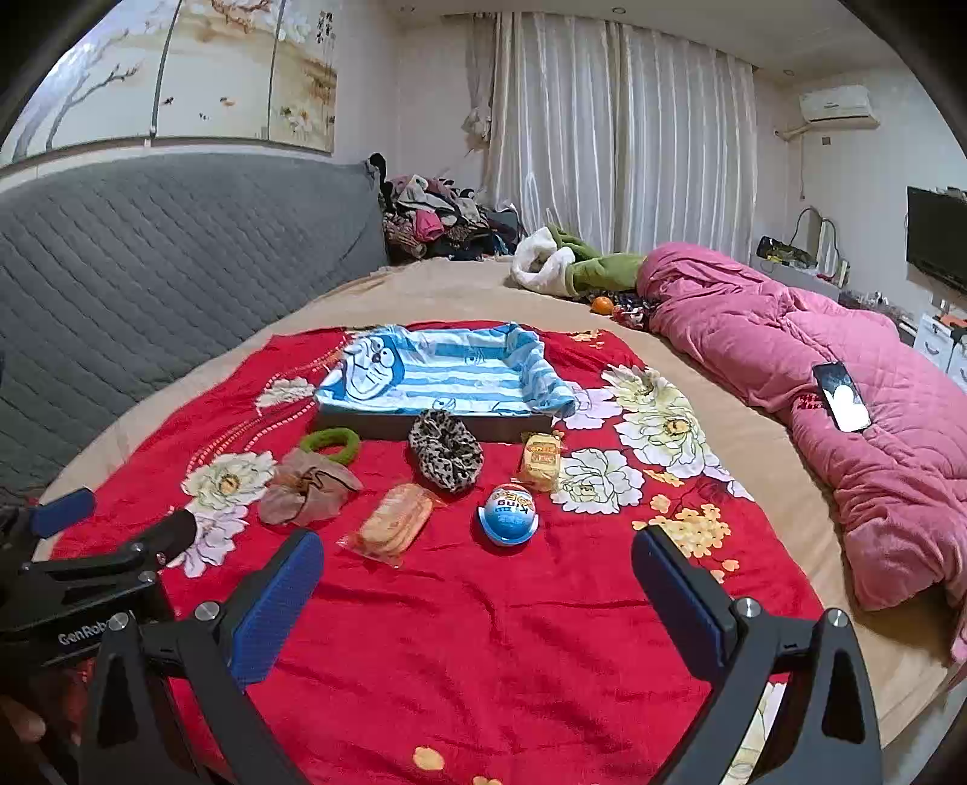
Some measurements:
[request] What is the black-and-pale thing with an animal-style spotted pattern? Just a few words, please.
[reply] A leopard-print scrunchie
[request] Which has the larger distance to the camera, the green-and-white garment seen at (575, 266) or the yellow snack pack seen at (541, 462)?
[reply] The green-and-white garment.
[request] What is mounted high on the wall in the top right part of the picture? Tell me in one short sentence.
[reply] It is a white air conditioner.
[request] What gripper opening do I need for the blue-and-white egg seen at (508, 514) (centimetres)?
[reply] Around 4.9 cm.
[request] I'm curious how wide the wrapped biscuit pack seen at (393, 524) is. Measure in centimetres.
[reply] Around 4.3 cm.
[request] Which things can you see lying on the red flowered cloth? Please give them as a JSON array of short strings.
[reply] ["shallow box lined with blue-and-white striped cartoon cloth", "green hair tie", "sheer beige-pink scrunchie", "leopard-print scrunchie", "wrapped pale snack", "small yellow wrapped snack", "blue-and-white egg"]
